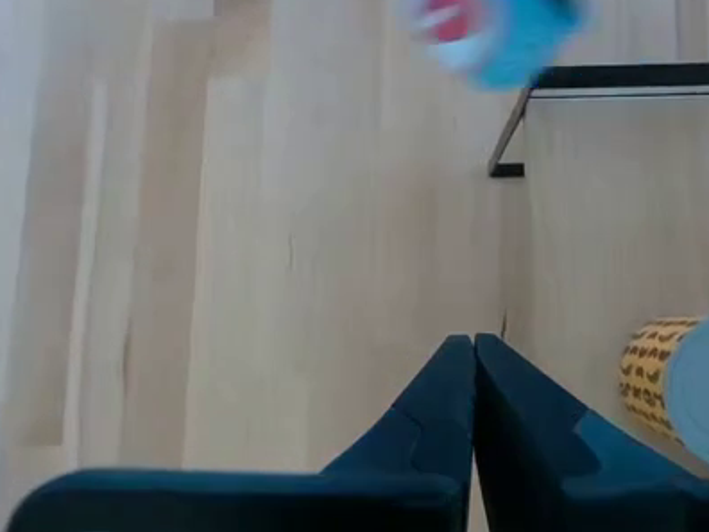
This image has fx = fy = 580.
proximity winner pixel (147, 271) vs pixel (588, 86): Pixel (588, 86)
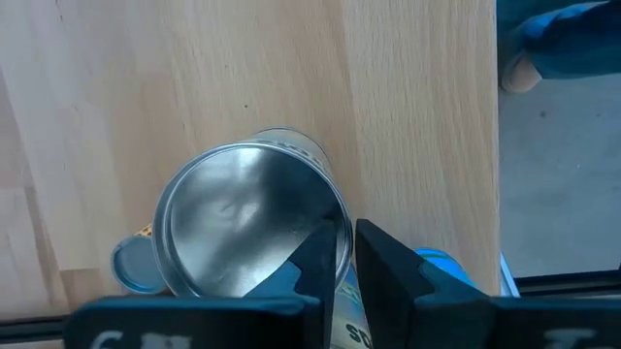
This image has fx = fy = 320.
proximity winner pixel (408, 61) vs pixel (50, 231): Pixel (408, 61)
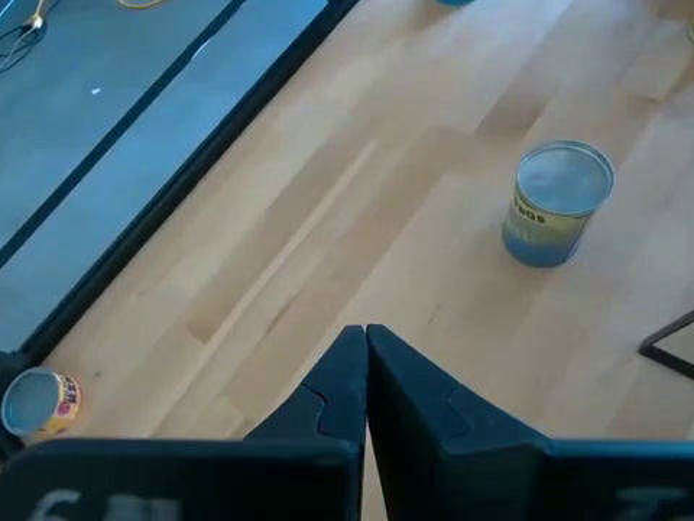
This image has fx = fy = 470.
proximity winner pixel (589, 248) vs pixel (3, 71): Pixel (589, 248)
